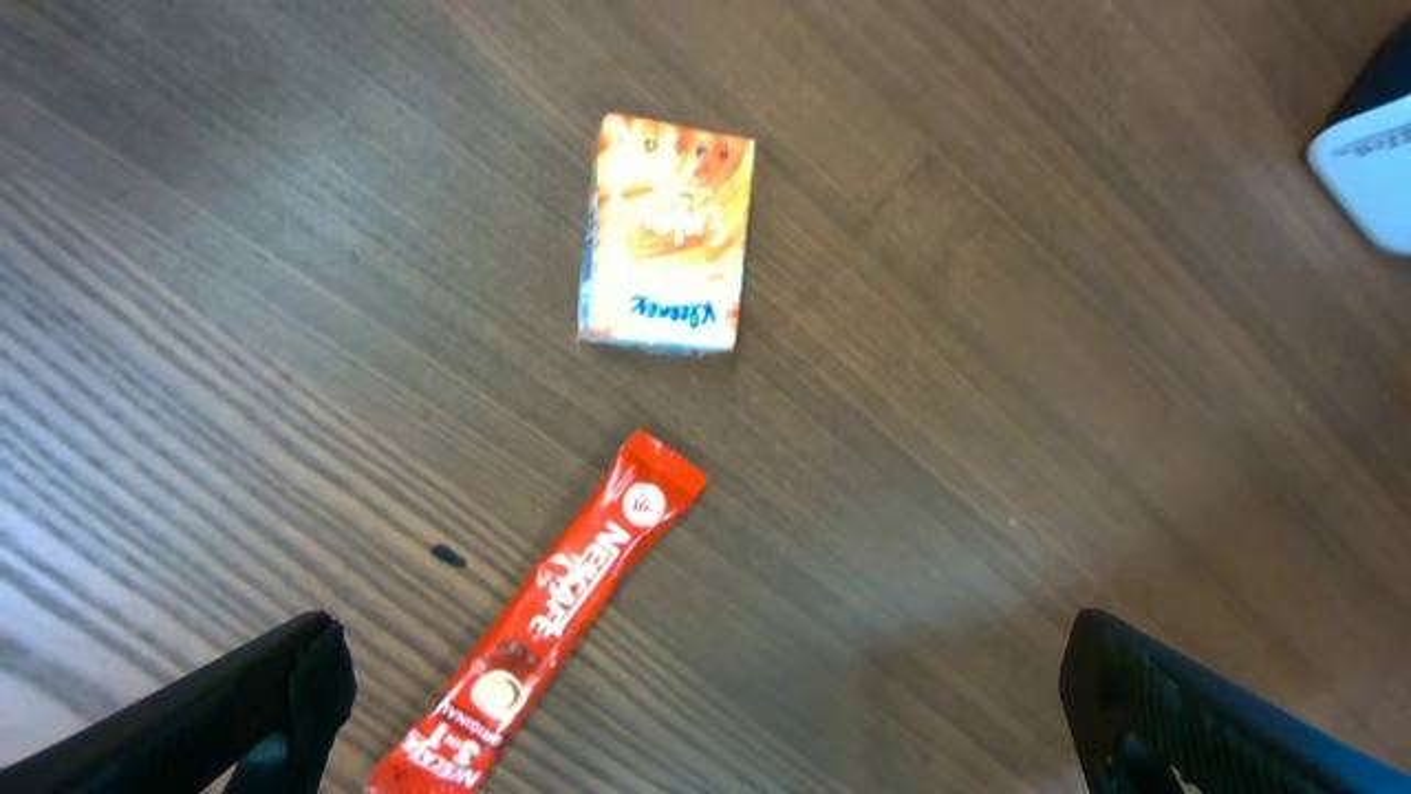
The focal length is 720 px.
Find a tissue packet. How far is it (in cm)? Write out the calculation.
Pixel: (669, 232)
Opposite edges: (654, 347), (679, 123)
Span in pixels = √((679 − 654)² + (347 − 123)²) = 225 px
Actual span ≈ 7.5 cm
Depth = focal length × actual span ÷ span in pixels = 720 × 7.5 ÷ 225 = 24.0 cm
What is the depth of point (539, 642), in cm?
25.3
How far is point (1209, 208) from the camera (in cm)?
33.0
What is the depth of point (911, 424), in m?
0.297
